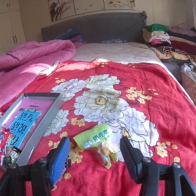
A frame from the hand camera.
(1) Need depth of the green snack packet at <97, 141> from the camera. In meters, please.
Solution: 0.20 meters.
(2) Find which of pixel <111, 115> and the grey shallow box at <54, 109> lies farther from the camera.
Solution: The grey shallow box at <54, 109>.
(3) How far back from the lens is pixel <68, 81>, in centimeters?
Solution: 49 centimeters.
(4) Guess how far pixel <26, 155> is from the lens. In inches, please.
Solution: 7 inches.
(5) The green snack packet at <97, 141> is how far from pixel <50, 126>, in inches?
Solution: 6 inches.
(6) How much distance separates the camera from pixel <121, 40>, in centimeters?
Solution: 159 centimeters.
